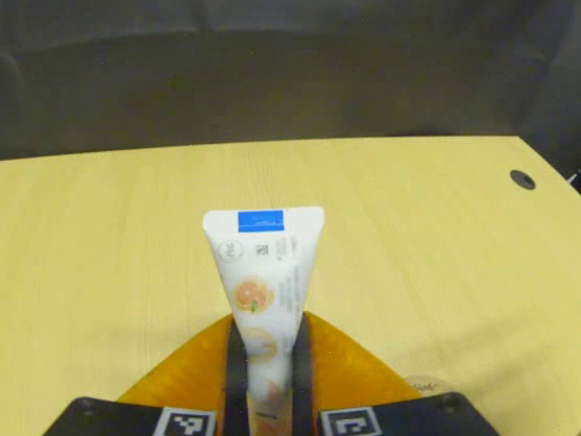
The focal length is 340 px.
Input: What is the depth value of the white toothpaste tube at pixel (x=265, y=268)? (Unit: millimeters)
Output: 115
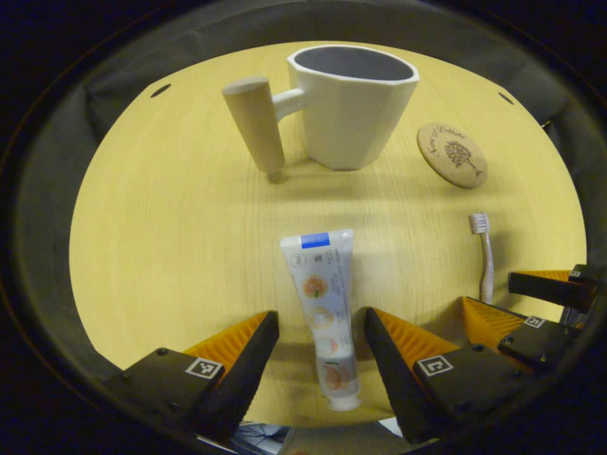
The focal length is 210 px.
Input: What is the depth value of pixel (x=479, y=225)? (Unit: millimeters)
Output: 136
